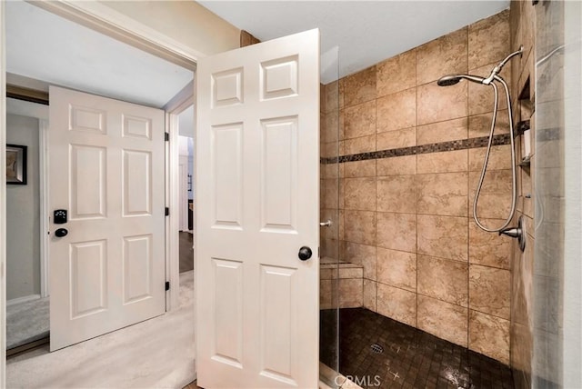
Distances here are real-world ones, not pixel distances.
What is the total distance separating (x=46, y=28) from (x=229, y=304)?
6.47 ft

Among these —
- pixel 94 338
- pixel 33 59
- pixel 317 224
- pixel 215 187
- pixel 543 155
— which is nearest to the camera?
pixel 543 155

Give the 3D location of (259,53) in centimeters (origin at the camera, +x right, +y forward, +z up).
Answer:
(-17, 127, 77)

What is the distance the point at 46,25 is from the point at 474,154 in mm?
2877

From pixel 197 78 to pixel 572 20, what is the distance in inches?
60.5

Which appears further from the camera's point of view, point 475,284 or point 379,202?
point 379,202

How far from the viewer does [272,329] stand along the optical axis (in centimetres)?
127

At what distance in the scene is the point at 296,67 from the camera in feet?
3.96

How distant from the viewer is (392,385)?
1.37 meters

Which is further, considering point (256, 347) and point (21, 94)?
point (21, 94)

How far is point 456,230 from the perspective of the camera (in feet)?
5.77

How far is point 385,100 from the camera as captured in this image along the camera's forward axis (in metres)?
2.15

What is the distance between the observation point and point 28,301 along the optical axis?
254cm

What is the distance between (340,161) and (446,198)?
1064mm

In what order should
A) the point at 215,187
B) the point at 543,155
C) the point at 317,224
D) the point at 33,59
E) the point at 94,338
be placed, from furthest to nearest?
1. the point at 94,338
2. the point at 33,59
3. the point at 215,187
4. the point at 317,224
5. the point at 543,155

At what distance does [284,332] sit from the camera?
1.25 metres

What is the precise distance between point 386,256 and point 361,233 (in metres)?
0.31

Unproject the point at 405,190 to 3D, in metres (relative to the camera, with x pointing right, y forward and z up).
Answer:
(1.00, 2.04, 0.04)

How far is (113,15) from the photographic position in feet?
3.62

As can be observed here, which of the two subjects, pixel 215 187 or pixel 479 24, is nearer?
pixel 215 187

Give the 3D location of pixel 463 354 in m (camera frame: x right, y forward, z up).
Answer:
(1.21, 1.63, -1.12)

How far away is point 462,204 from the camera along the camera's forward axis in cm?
173

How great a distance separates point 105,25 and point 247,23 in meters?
0.86
